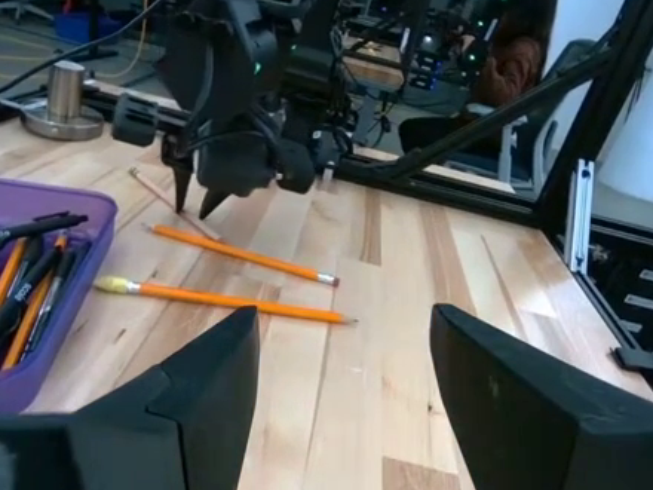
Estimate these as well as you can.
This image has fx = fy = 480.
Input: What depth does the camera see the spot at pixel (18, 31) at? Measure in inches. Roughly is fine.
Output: 160in
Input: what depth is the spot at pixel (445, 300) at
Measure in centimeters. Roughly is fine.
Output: 47cm
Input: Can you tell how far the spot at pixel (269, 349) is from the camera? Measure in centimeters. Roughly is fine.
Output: 35cm
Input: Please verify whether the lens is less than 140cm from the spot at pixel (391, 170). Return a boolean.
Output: true
